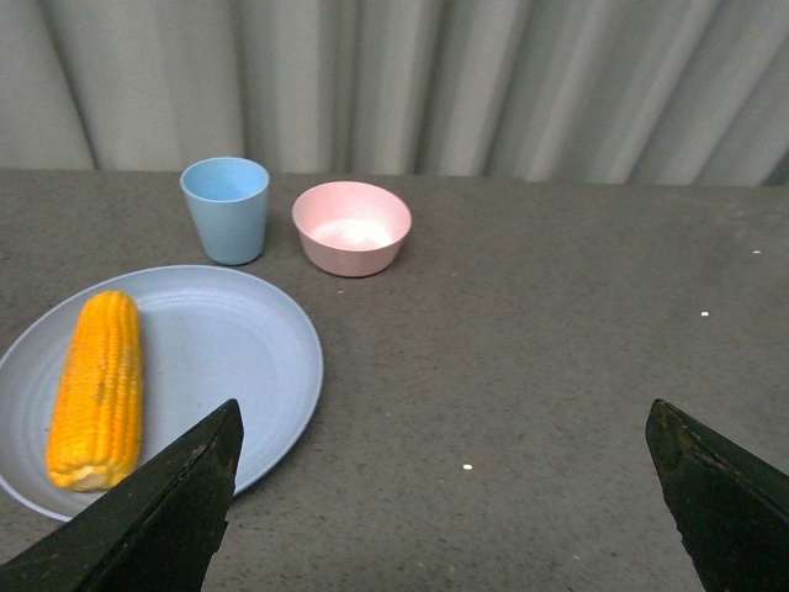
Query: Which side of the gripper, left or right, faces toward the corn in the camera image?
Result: left
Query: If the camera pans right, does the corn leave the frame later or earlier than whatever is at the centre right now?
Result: earlier
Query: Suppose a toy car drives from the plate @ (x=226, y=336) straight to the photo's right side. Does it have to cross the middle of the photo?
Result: yes
